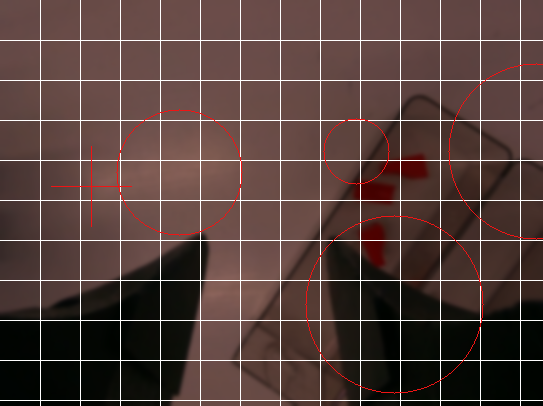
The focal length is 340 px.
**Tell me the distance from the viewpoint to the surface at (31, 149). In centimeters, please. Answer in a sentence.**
It's roughly 32.0 centimeters from the lens.

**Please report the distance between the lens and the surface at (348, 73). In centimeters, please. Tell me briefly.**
Approximately 28.3 centimeters.

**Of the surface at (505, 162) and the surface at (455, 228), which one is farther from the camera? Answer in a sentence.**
It would be the surface at (455, 228).

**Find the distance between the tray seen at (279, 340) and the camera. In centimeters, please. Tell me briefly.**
Somewhere near 30.2 centimeters.

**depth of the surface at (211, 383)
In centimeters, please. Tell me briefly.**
Roughly 31.5 centimeters from the viewpoint.

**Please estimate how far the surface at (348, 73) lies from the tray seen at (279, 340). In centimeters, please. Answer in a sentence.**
It comes to 24.1 centimeters.

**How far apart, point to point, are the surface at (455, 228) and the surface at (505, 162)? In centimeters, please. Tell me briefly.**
About 7.7 centimeters, straight-line.

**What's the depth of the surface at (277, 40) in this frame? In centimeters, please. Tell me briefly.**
Estimated at 28.8 centimeters.

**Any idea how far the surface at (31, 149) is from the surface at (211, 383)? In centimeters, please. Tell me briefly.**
About 27.9 centimeters.

